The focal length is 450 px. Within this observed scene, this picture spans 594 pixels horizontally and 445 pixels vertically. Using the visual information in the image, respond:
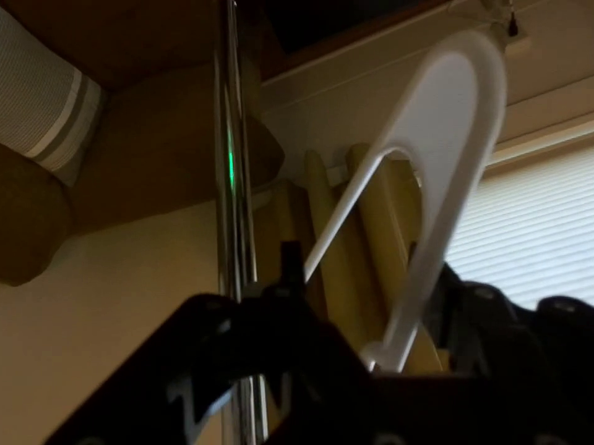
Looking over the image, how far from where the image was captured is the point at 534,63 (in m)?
1.42

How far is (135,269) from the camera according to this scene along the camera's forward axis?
1.38 meters

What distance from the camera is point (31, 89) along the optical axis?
1.09 meters

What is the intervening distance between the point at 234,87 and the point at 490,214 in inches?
39.34

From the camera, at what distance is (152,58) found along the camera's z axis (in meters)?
1.22

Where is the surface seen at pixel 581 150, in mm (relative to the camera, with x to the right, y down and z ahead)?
(722, -184, 1197)

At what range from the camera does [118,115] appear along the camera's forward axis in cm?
128.3

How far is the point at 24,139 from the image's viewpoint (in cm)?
112.5

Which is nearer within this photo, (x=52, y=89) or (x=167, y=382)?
(x=167, y=382)

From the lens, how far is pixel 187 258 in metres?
1.33

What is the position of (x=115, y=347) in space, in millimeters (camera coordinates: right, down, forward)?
(-530, 364, 1297)

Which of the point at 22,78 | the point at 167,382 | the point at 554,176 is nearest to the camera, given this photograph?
the point at 167,382

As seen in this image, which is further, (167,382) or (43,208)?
(43,208)

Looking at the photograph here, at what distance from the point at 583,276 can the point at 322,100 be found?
99.6 cm

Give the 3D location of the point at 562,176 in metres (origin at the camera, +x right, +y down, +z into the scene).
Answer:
(0.668, -0.117, 1.187)

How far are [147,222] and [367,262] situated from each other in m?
0.72

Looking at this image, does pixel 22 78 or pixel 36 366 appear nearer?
pixel 22 78

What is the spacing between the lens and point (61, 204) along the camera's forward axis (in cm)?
126.9

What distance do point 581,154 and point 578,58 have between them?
14.52 inches

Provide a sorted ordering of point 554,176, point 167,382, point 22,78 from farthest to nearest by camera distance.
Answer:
point 554,176 > point 22,78 > point 167,382

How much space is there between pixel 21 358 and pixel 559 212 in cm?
157.4

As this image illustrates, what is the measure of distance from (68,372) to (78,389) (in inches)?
2.65

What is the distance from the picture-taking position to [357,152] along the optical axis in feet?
4.10
